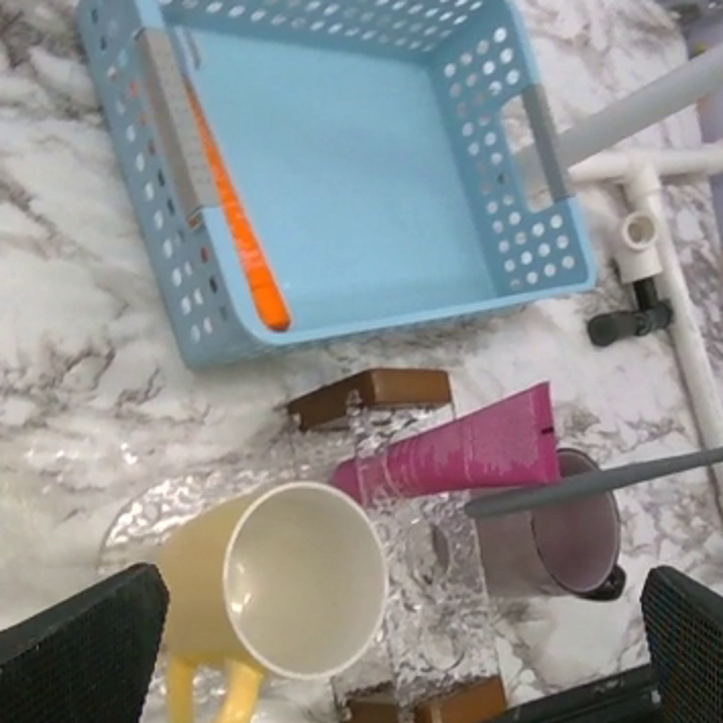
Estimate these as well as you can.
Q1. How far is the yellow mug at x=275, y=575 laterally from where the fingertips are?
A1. Left by 7.4 centimeters

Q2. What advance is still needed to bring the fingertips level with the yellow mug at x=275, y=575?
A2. 13.8 centimeters

